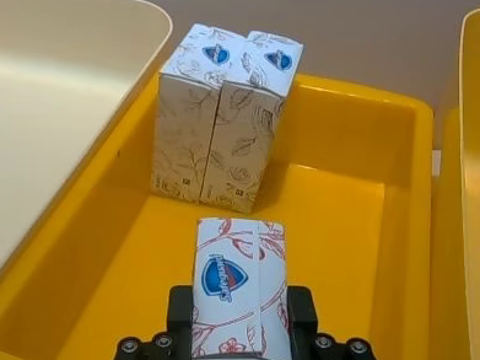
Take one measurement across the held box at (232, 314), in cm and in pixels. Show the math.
Actual size ≈ 3.2 cm
Edges: (192, 311), (288, 319)
Size in the image = sqrt((288 - 192)^2 + (319 - 311)^2) = 96 px
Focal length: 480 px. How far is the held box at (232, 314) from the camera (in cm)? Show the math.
Distance from the camera = focal length * actual size / size in the image = 480 * 3.2 / 96 = 16.0 cm
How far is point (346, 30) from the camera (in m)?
0.344
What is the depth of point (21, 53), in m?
0.445
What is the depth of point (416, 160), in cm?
27.0
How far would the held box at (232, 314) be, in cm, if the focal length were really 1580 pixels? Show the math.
Distance from the camera = focal length * actual size / size in the image = 1580 * 3.2 / 96 = 52.7 cm
